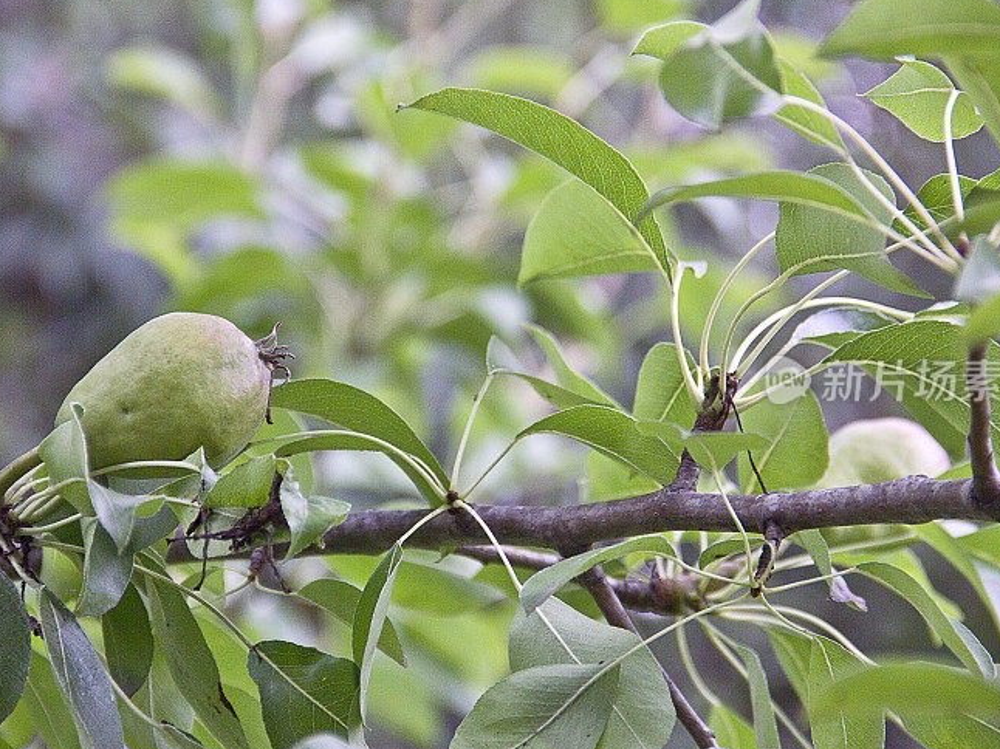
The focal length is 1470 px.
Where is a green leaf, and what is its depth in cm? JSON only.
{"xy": [556, 147], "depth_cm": 36.3}
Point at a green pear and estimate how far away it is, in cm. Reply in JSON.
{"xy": [174, 392], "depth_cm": 35.4}
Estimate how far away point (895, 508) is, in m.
0.330
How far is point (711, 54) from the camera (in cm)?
30.2
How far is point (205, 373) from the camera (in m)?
0.356
